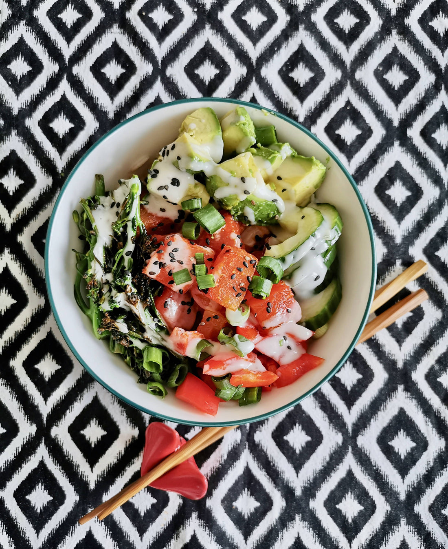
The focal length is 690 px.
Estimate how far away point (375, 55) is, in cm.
40.6
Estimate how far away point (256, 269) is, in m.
0.33
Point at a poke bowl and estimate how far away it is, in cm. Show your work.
Location: (198, 277)
Endpoints: (45, 263), (374, 255)
Span in pixels = sqrt((374 - 45)^2 + (263 - 255)^2) = 329 px
Physical span ≈ 16.1 cm
Depth = focal length * physical span / span in pixels = 690 * 16.1 / 329 = 33.8 cm
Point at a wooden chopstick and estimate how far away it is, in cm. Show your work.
Location: (218, 433)
Endpoints: (80, 523), (426, 268)
Span in pixels = sqrt((426 - 80)^2 + (523 - 268)^2) = 430 px
Physical span ≈ 23.6 cm
Depth = focal length * physical span / span in pixels = 690 * 23.6 / 430 = 37.9 cm
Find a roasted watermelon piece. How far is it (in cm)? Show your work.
Location: (231, 277)
Endpoints: (224, 306), (239, 248)
Span in pixels = sqrt((239 - 224)^2 + (306 - 248)^2) = 60 px
Physical span ≈ 2.9 cm
Depth = focal length * physical span / span in pixels = 690 * 2.9 / 60 = 33.4 cm
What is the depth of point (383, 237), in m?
0.40
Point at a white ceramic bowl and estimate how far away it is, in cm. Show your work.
Location: (130, 162)
Endpoints: (50, 220), (371, 299)
Span in pixels = sqrt((371 - 50)^2 + (299 - 220)^2) = 331 px
Physical span ≈ 16.1 cm
Depth = focal length * physical span / span in pixels = 690 * 16.1 / 331 = 33.6 cm
